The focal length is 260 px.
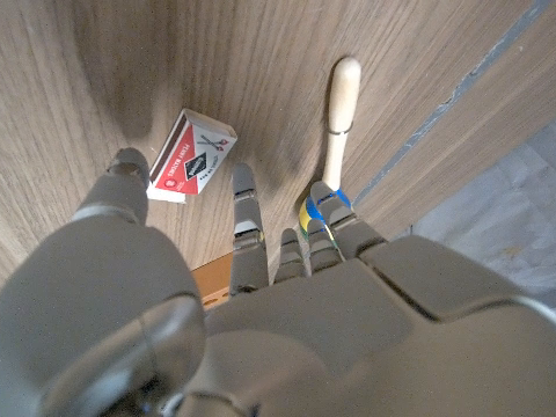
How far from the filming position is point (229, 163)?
19.7 cm

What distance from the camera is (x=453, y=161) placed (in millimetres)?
383

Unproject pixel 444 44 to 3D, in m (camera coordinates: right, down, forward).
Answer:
(0.112, -0.103, 0.196)

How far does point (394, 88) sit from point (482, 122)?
0.577ft

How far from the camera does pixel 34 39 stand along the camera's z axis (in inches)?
3.61

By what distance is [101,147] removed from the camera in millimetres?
138

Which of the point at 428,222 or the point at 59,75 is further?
the point at 428,222

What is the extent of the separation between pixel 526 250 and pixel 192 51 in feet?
1.74

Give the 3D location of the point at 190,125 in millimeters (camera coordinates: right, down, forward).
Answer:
(-50, -43, 140)

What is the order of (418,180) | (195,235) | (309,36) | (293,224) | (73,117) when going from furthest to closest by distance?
(418,180), (293,224), (195,235), (309,36), (73,117)

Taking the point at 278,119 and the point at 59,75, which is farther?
the point at 278,119

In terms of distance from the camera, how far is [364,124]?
0.23 meters

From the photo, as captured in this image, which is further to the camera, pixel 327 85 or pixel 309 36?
pixel 327 85

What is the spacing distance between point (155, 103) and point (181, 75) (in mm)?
20

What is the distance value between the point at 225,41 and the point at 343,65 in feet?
0.24

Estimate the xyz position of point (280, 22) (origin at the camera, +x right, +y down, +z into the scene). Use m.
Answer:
(0.000, -0.085, 0.132)

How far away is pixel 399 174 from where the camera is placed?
13.44 inches

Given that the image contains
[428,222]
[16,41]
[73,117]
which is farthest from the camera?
[428,222]

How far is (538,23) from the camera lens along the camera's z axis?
0.22 metres

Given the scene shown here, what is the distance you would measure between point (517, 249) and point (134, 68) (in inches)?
21.83

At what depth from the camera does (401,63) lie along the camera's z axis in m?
0.19

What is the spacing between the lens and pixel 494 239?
469 millimetres

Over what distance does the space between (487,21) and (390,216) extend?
307mm
